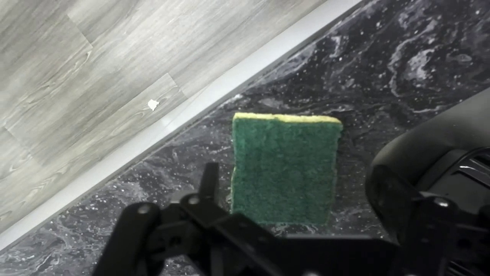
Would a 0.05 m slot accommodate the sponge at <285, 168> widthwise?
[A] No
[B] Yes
A
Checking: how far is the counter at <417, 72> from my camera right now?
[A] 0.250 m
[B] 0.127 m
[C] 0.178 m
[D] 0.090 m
C
